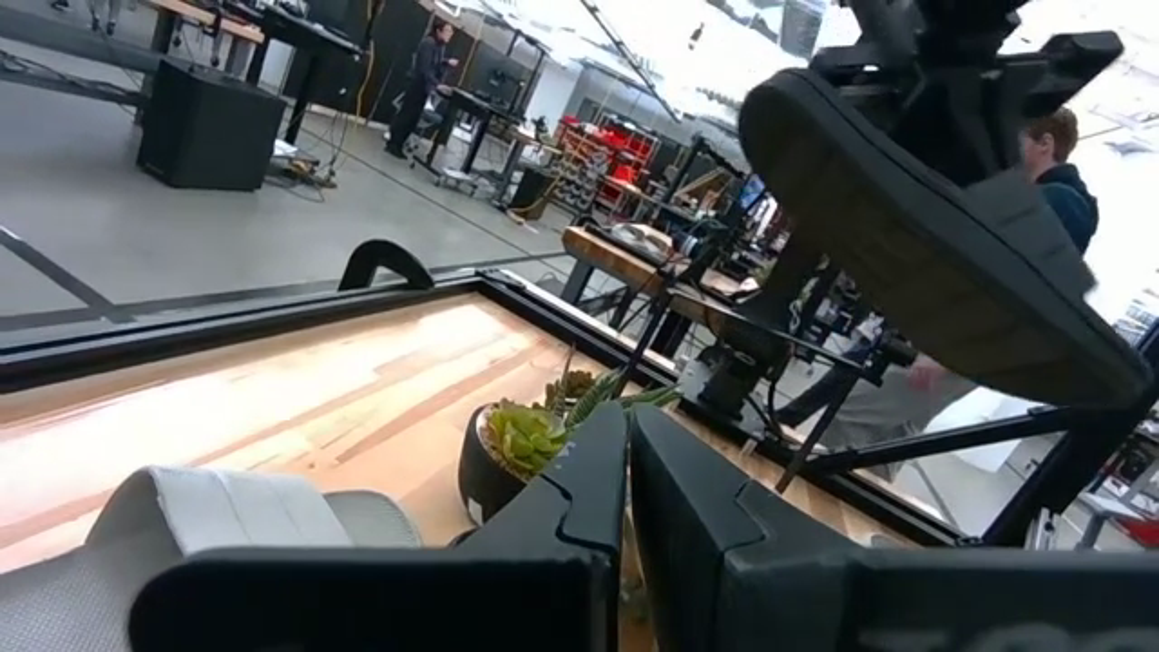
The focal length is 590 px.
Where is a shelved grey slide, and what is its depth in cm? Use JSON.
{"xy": [178, 513], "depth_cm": 21.1}
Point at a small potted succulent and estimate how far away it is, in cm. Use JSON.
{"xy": [517, 435], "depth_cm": 35.3}
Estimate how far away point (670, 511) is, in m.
0.07
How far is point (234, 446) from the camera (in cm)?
34.8
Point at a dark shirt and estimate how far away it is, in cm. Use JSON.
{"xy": [428, 66], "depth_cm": 494.9}
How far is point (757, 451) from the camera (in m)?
0.74
